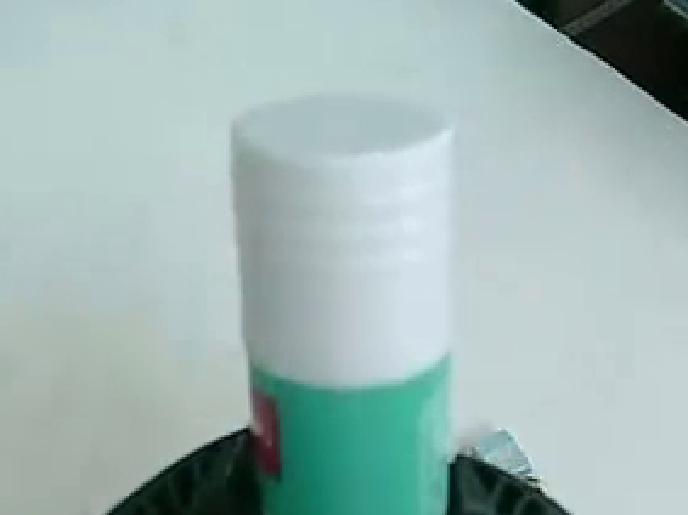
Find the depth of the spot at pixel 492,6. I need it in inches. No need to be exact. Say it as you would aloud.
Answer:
Twenty-three inches.
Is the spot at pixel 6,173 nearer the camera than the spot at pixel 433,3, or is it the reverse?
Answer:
The spot at pixel 6,173.
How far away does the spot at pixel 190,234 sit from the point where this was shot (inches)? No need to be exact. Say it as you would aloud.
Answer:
Eighteen inches.
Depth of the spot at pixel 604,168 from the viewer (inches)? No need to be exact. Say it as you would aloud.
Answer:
Twenty inches.
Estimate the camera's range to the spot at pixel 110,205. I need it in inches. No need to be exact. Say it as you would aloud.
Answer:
Nineteen inches.
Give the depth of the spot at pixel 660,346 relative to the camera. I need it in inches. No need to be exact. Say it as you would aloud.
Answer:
Eighteen inches.
